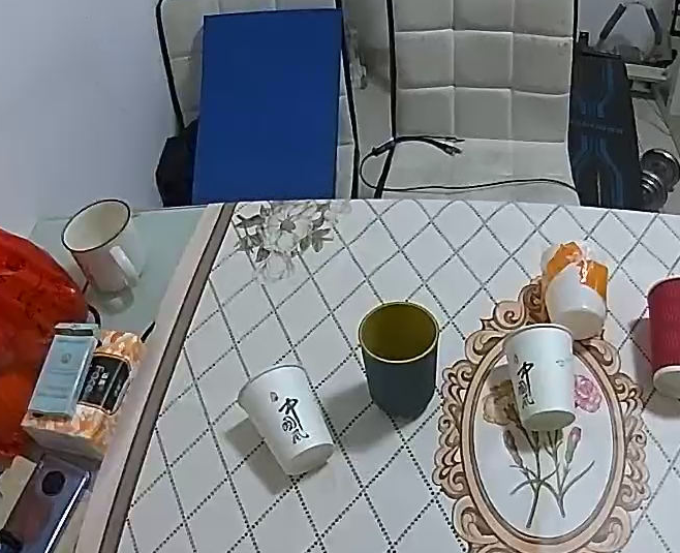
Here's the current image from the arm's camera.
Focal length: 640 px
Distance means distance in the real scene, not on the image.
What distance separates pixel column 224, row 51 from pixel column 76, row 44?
35 cm.
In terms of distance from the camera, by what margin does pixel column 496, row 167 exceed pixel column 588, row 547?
87 cm.
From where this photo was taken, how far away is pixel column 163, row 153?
142 cm.
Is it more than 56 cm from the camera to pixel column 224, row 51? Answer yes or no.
Yes.
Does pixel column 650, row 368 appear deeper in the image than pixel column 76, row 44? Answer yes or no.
No.
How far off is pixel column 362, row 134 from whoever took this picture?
156 cm.
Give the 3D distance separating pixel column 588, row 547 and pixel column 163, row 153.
123 cm.
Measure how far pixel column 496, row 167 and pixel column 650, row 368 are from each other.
82 cm.
